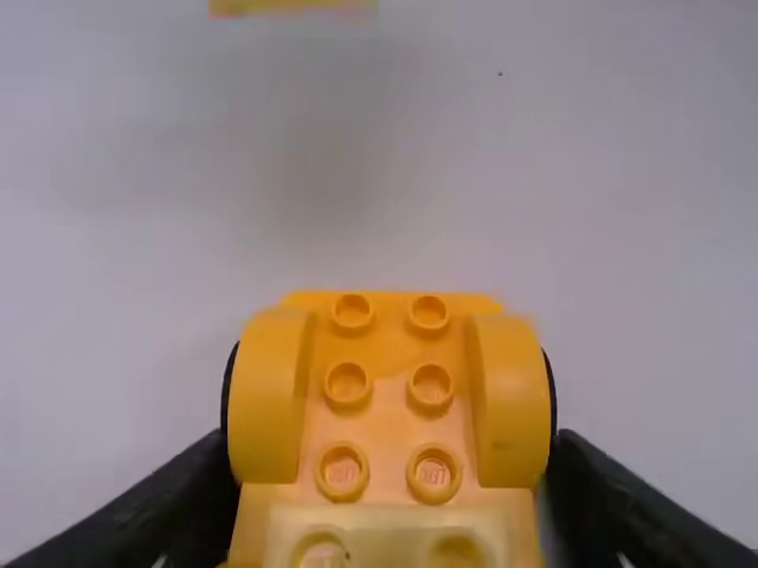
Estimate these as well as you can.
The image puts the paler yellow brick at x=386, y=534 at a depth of 7.1 centimeters.
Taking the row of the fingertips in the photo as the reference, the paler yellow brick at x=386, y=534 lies below it.
